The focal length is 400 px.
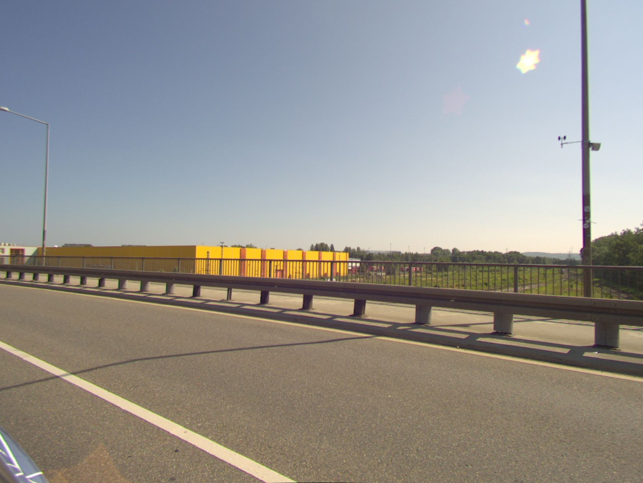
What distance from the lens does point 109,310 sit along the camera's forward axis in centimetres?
1004

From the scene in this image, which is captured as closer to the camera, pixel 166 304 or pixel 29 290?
pixel 166 304

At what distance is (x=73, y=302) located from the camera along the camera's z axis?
455 inches

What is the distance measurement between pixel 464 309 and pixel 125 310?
27.0ft

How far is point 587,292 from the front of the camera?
26.1 ft

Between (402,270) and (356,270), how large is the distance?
133cm

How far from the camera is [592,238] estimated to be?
7983 millimetres

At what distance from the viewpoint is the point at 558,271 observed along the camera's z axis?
319 inches

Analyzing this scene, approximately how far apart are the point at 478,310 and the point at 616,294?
136 inches

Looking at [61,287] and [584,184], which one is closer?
[584,184]

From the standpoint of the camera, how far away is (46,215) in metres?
23.0

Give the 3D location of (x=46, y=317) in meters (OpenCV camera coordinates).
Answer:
(-6.16, 1.66, 8.96)

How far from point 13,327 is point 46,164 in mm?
19016

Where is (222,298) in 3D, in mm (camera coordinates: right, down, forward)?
(-2862, 1609, 11581)

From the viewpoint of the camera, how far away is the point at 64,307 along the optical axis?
35.3 ft

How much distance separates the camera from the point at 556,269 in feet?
26.4

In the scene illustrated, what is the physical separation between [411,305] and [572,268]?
369 centimetres

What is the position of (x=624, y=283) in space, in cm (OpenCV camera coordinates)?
(560, 76, 745)

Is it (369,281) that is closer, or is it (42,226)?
(369,281)

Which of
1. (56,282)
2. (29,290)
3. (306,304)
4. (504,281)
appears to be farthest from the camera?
(56,282)

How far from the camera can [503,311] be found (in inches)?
232

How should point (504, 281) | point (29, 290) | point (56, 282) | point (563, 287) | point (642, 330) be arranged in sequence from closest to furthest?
point (642, 330) < point (563, 287) < point (504, 281) < point (29, 290) < point (56, 282)

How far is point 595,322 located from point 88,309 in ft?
35.6
